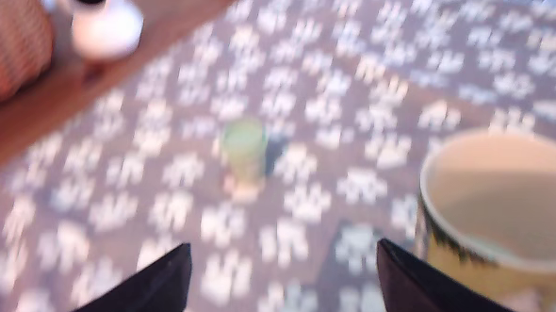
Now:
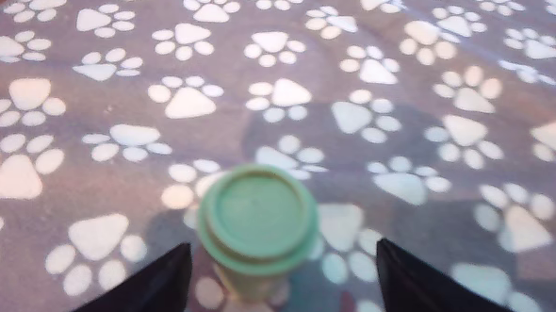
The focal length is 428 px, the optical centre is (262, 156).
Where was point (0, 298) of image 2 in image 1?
[145, 182]
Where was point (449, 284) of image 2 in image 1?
on the gripper
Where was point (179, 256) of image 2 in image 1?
on the gripper
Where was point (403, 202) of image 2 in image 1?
[330, 144]
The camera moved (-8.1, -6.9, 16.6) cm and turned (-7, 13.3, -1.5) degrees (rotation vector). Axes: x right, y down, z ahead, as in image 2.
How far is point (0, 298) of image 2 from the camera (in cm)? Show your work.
In image 1: (145, 182)
Lens distortion: small
Without the rotation = (145, 182) rotated by (7, -13.3, 1.5) degrees = (29, 125)
Parallax in y = 125 - 298 = -173 px
Pixels from centre = 125 - 156 = -31 px
Depth = (focal length * move down - pixels from centre * move ahead) / parallax = (428 * (-6.9) - (-31) * 16.6) / (-173) = (-2953.2 - (-514.6)) / (-173) = -2438.6 / (-173) = 14.1 cm
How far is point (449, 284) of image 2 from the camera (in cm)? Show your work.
In image 1: it moves with the camera, so can't triangulate
Depth ≈ 9.9 cm
